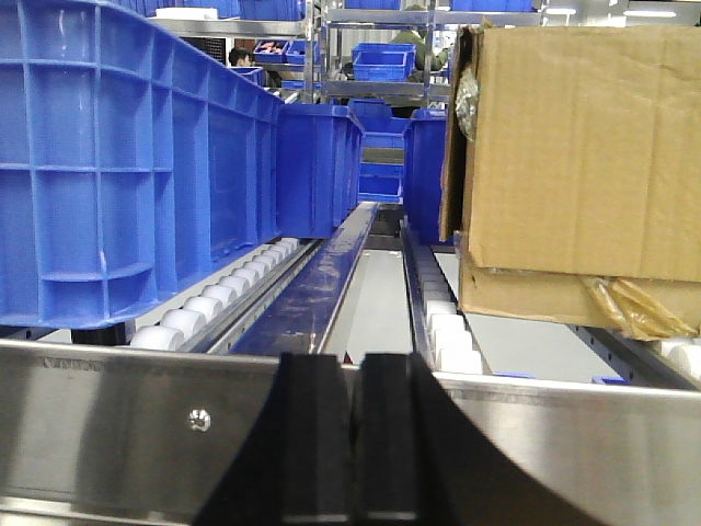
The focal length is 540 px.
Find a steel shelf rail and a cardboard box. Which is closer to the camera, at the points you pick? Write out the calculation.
Steel shelf rail: at (165, 429), depth ≈ 22.8 cm
Cardboard box: at (581, 164), depth ≈ 34.7 cm
Comparison: 22.8 < 34.7
Answer: steel shelf rail
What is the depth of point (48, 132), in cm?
28.1
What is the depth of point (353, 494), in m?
0.07
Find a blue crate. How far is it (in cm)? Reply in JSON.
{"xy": [122, 164], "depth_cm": 30.8}
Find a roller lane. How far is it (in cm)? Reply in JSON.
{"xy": [222, 299], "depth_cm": 38.5}
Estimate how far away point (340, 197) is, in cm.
76.3
